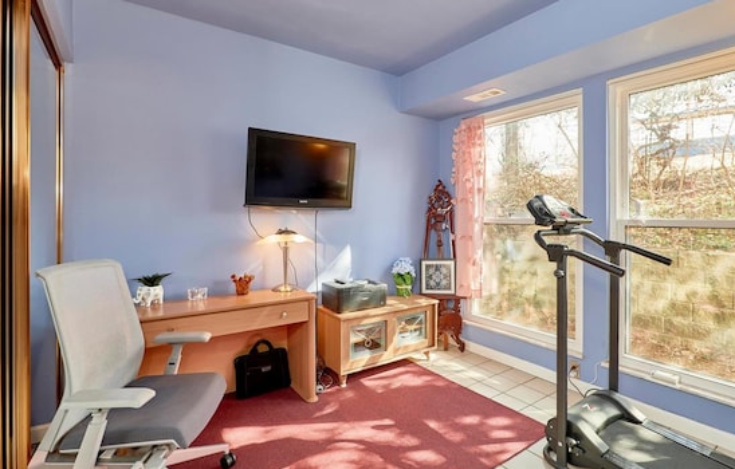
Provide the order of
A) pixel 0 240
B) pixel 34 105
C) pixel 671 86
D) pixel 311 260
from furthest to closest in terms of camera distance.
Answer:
1. pixel 311 260
2. pixel 671 86
3. pixel 34 105
4. pixel 0 240

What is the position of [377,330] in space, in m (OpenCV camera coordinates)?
(0.09, 0.77, 3.06)

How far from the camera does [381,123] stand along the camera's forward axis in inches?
135

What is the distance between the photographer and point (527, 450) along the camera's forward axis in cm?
204

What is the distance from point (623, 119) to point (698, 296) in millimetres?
1212

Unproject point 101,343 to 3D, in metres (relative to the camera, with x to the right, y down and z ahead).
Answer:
(-1.14, 0.47, 1.69)

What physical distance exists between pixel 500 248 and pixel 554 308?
2.28 feet

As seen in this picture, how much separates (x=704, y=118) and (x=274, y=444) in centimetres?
313

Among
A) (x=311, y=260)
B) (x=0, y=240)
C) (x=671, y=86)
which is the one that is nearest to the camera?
(x=0, y=240)

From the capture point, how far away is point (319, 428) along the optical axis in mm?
2302

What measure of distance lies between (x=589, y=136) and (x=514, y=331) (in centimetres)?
167

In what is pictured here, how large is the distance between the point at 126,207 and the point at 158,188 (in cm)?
21

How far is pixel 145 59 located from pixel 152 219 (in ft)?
3.37

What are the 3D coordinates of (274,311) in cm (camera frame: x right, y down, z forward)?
(-60, 50, 250)

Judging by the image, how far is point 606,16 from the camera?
195 centimetres

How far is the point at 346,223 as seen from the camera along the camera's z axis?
10.7 feet

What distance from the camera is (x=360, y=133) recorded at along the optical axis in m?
3.31

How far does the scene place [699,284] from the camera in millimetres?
2175

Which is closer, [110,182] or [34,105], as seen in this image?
[34,105]

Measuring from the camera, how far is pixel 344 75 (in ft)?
10.5

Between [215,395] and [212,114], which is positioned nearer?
[215,395]

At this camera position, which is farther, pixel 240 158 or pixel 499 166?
pixel 499 166

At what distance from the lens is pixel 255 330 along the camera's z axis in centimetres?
269
